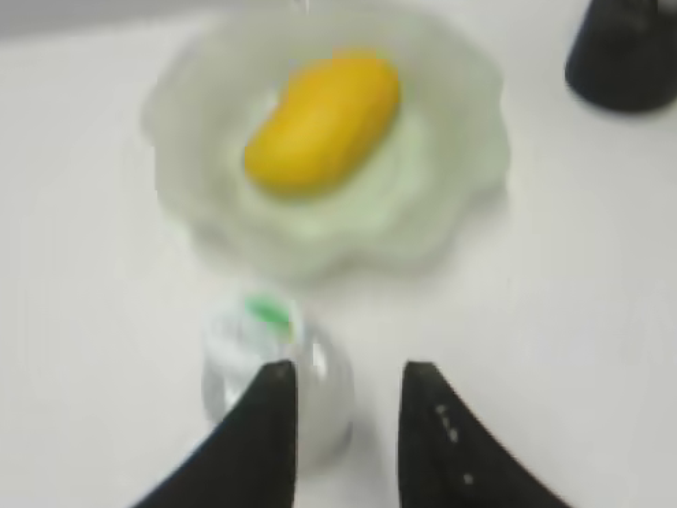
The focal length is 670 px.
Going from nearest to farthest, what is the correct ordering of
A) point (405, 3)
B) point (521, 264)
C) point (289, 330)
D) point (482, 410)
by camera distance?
point (289, 330) → point (482, 410) → point (521, 264) → point (405, 3)

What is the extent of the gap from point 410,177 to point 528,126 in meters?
0.090

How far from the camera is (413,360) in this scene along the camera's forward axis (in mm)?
365

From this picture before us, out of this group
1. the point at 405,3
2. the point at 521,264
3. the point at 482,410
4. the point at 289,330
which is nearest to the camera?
the point at 289,330

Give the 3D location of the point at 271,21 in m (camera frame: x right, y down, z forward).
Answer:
(-0.044, -0.153, 0.438)

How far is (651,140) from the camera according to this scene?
0.419 m

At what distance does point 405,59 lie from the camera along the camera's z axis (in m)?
0.437

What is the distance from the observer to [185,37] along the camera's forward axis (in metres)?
0.419

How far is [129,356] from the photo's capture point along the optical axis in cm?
37.1

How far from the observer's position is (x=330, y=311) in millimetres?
378

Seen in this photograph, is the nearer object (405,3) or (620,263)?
(620,263)

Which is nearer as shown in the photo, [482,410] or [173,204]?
[482,410]

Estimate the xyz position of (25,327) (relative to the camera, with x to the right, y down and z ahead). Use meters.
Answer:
(-0.176, 0.041, 0.380)

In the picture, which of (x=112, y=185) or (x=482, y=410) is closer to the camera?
(x=482, y=410)

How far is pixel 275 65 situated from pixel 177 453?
255mm

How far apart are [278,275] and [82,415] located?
127 millimetres

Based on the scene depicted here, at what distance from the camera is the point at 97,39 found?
1.560 ft

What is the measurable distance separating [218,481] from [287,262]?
12.27 inches

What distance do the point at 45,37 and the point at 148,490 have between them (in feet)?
1.069

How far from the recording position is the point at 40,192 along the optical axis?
0.420m

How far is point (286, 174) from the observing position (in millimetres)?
379

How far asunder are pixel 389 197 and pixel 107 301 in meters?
0.174

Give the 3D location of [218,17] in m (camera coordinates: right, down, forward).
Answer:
(-0.076, -0.150, 0.424)
